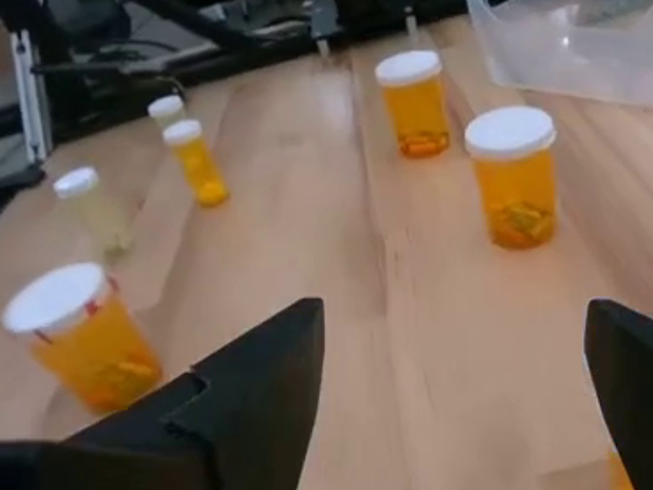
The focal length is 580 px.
To approach the cap at (47, 306) from the side away from the pale amber medicine bottle at (511, 135), do I come in from the right or left, in the camera view?
[A] left
[B] right
Answer: [A]
A person stands in front of the camera, facing it. Which of their hands, right or left, is nearer to the cap at (47, 306)?
[A] left
[B] right
Answer: [B]
Scanning the gripper left-to-right across the camera view, does it line up with the pale amber medicine bottle at (511, 135) after or before crossing where it is now?
[A] after
[B] before
Answer: [A]
